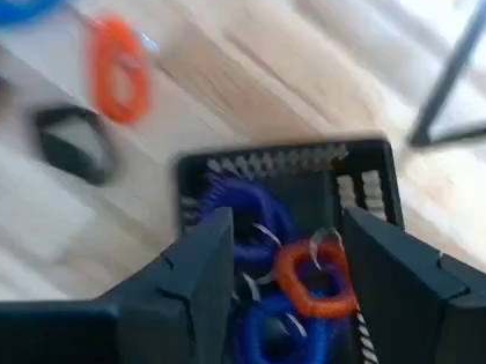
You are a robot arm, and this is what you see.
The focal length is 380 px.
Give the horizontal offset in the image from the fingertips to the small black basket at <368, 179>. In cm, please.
Right by 5.0 cm.
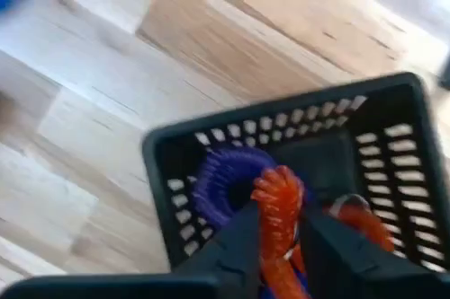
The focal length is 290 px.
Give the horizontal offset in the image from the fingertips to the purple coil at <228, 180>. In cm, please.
Left by 2.5 cm.
